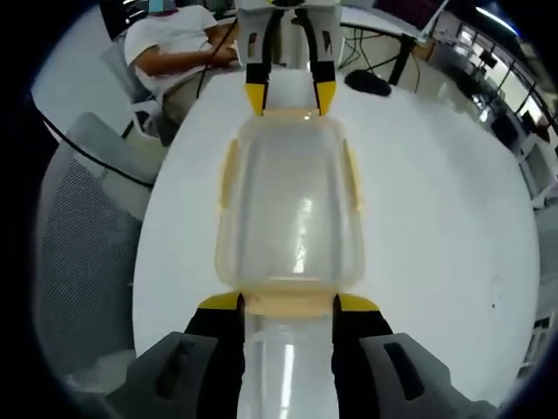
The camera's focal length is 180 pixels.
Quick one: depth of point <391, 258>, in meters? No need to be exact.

About 0.18 meters

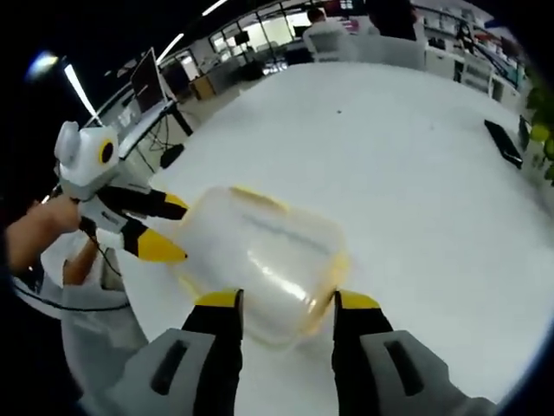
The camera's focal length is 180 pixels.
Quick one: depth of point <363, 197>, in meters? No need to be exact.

About 0.22 meters

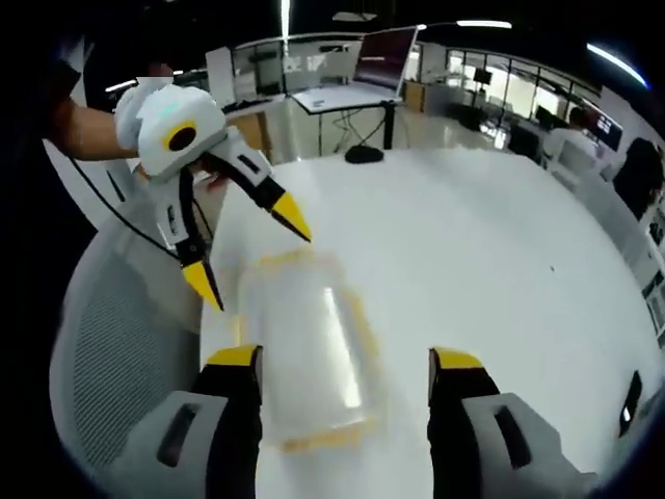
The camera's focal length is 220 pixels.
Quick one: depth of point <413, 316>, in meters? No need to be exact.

About 0.24 meters

